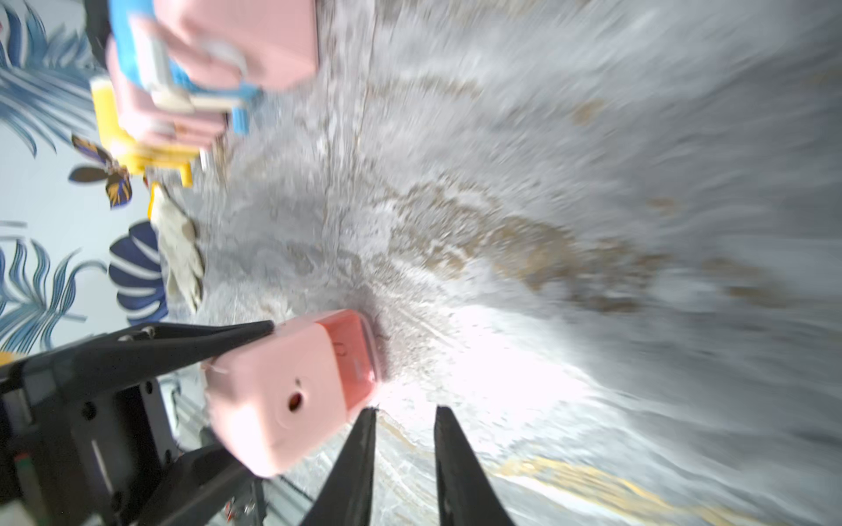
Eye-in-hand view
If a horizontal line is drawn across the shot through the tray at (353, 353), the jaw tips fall below it.
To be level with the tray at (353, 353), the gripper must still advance 7.2 centimetres.
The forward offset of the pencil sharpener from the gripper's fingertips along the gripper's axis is 3.3 centimetres.
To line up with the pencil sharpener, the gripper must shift left.
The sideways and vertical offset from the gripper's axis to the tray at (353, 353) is 3.4 centimetres to the left and 4.0 centimetres down.
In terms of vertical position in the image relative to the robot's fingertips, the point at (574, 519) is further down.
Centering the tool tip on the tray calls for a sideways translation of 3.4 centimetres to the left.
